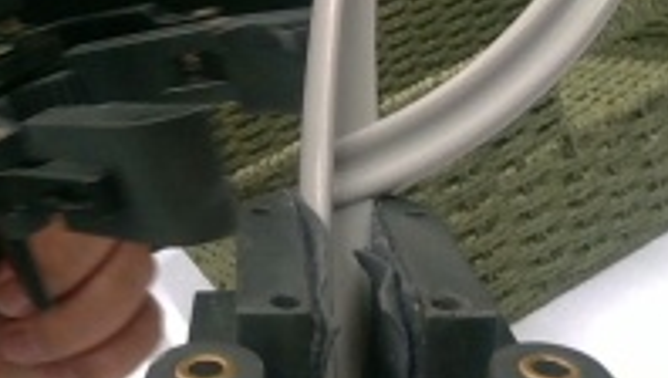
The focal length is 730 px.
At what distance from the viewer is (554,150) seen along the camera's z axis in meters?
0.321

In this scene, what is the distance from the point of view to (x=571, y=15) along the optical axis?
0.306 ft

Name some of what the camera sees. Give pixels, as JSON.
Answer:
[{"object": "hanger", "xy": [332, 59]}]

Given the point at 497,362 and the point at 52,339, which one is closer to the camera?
the point at 497,362

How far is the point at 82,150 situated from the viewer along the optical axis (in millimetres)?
128

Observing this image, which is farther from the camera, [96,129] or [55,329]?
[55,329]

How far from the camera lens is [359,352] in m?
0.086

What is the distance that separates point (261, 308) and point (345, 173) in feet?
0.078

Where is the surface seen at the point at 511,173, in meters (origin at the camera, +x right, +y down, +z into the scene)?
(0.073, -0.006, 0.315)

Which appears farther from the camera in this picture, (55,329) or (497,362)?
(55,329)

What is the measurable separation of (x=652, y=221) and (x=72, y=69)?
0.275 meters

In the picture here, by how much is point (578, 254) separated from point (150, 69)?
0.749ft

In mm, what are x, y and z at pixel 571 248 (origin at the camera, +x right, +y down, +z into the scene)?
(105, 27, 336)

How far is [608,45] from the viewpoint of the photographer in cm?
59.1

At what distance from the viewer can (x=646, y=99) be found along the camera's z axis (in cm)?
33.4

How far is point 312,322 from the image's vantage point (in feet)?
0.241

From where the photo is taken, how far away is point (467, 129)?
0.092 metres

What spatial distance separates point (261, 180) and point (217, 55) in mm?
100
